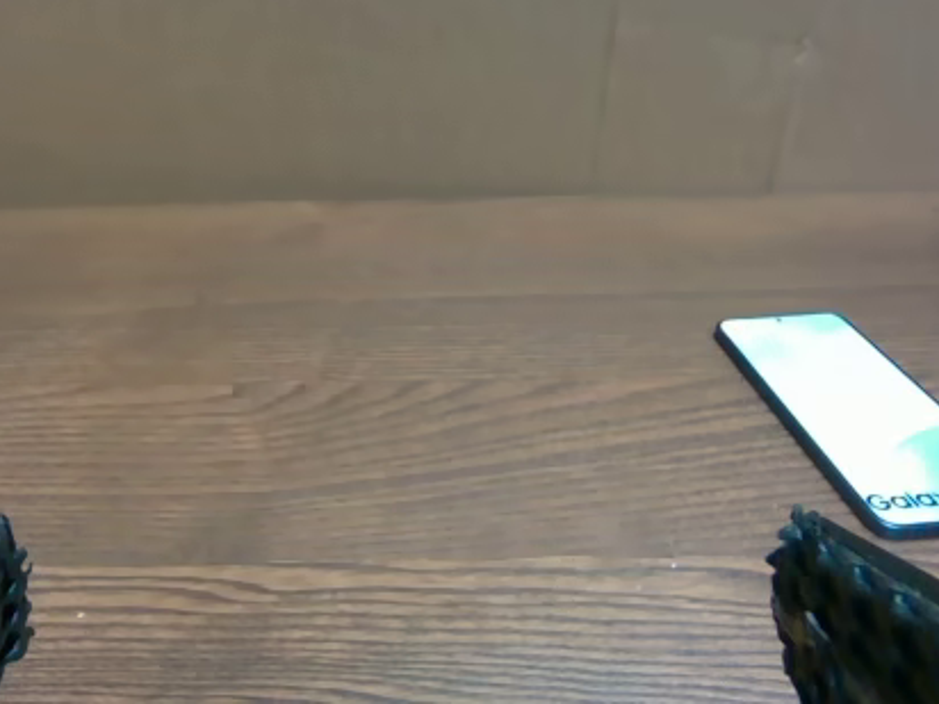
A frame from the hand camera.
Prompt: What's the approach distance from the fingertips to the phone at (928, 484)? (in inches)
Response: 7.0 inches

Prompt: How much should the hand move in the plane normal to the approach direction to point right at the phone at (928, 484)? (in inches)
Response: 9.3 inches to the right and 5.5 inches down

